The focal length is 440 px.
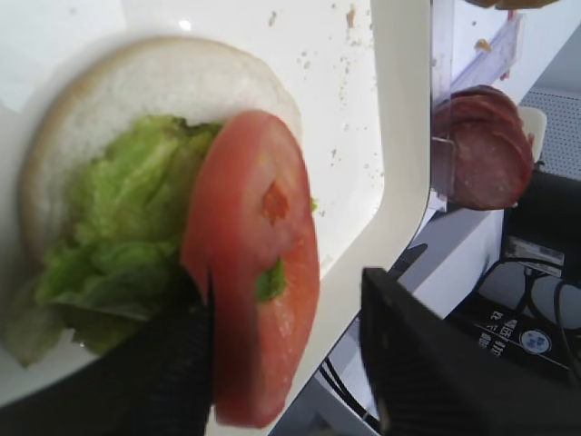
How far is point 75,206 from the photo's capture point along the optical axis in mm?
105

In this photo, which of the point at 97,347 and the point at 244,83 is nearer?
the point at 97,347

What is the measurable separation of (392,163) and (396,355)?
0.171 m

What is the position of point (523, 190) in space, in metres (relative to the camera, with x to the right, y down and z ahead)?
(0.122, -0.004, 0.236)

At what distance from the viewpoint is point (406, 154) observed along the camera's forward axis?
24.0 cm

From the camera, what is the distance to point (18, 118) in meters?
0.102

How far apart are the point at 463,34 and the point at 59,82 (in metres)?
0.255

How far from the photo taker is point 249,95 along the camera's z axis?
13.5 centimetres

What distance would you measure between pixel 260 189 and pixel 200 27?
0.056 meters

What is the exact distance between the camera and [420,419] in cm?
7.2

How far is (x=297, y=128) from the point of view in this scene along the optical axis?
0.514ft

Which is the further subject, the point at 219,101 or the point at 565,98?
the point at 565,98

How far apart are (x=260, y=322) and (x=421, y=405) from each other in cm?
4.5

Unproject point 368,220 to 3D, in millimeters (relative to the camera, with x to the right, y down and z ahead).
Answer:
(45, 13, 259)

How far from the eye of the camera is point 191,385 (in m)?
0.084

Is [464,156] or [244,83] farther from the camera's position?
[464,156]

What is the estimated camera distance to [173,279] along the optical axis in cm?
10.4

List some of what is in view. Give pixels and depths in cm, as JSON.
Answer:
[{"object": "tomato slice", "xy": [259, 263], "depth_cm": 10.7}]
